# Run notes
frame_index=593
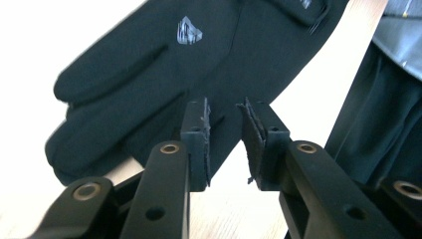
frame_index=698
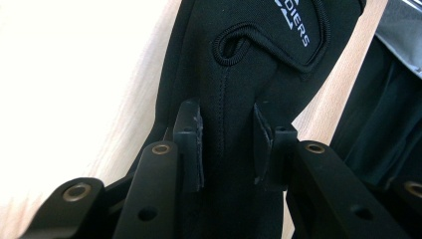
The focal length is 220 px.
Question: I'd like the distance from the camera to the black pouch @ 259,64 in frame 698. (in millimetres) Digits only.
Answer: 101

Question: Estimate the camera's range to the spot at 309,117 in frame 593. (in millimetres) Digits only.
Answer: 174

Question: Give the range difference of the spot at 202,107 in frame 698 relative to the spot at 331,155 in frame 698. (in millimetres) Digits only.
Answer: 30

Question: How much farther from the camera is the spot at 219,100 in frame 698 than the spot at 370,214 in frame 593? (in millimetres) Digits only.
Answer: 47

